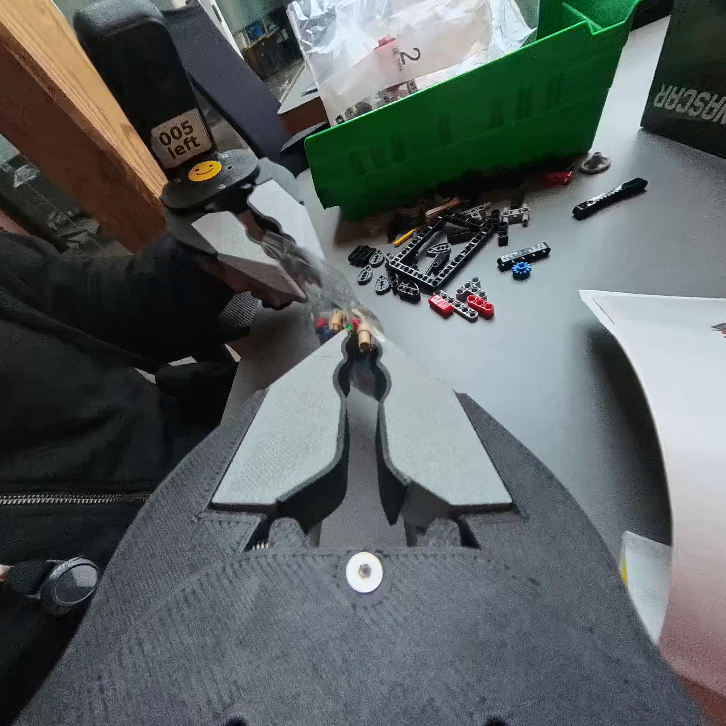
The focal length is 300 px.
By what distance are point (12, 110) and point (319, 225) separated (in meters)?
0.655

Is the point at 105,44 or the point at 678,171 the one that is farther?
the point at 678,171

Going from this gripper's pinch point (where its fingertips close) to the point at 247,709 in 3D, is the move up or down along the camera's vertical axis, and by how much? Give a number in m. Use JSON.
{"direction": "down", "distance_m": 0.056}

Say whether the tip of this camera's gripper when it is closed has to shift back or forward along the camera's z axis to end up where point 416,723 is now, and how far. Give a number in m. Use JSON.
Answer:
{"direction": "back", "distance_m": 0.116}

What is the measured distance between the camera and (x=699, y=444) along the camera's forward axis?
0.284 ft

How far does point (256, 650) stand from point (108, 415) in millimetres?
302

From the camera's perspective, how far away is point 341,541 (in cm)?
17.9

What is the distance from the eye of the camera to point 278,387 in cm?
9.7

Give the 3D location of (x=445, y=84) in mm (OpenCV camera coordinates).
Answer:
(71, -241, 263)

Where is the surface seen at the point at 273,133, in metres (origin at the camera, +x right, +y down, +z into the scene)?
(-0.299, -0.766, 1.017)

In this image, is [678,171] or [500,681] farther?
[678,171]

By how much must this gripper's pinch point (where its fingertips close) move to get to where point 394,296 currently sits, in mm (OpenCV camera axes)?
(30, -48, 132)

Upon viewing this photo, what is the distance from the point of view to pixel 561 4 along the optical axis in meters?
0.344

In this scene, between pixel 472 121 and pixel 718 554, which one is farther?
pixel 472 121

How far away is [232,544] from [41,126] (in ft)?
3.003

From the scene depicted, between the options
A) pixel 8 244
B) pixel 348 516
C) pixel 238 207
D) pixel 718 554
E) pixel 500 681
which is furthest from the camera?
pixel 8 244

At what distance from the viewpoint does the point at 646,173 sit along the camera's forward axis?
259 mm

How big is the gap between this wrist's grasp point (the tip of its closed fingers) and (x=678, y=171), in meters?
0.311

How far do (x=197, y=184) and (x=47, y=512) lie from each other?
253mm

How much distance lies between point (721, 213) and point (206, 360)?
0.553m

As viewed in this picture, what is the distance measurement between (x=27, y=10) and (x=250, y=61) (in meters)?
5.552

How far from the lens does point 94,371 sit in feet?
0.924

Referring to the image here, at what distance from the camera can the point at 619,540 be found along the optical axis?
5.45 inches

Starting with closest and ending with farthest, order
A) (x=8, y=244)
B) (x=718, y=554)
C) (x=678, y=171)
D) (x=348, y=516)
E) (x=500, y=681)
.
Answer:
(x=500, y=681) → (x=718, y=554) → (x=348, y=516) → (x=678, y=171) → (x=8, y=244)

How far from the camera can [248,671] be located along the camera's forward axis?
1.57 inches

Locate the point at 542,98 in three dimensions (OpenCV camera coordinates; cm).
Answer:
(15.7, -23.2, 26.7)

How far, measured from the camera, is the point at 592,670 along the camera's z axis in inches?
1.59
